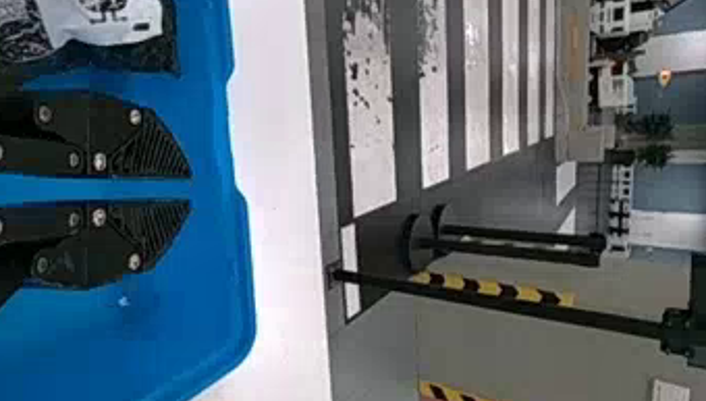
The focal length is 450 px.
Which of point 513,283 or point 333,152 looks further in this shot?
point 513,283

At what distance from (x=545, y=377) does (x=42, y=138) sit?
8.199ft

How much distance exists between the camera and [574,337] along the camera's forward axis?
2.148 metres

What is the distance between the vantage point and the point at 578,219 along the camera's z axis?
8395 mm

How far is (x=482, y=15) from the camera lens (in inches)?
130.37

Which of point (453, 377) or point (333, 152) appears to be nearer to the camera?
point (333, 152)

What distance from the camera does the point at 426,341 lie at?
256.8 cm

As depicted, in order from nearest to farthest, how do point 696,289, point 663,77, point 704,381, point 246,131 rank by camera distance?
point 246,131, point 696,289, point 704,381, point 663,77

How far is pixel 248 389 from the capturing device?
1.402 ft

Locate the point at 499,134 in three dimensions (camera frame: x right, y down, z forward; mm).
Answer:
(1226, -563, 3832)

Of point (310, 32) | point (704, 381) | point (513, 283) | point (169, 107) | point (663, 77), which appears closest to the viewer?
point (169, 107)

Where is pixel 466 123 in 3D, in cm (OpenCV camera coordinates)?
(77.7, -53.4, 313.6)

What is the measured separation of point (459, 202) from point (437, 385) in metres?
1.195

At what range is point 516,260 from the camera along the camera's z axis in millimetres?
2626

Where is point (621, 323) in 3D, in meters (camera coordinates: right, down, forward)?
(0.765, 0.350, 1.321)

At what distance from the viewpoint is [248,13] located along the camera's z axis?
399 millimetres

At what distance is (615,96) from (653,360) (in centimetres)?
733.9

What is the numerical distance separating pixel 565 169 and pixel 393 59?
5659 millimetres

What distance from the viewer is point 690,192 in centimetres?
1028.3

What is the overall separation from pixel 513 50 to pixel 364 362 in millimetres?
3223

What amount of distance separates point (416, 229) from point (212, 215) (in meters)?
2.218

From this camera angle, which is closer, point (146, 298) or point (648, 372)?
point (146, 298)

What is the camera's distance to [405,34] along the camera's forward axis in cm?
230.3
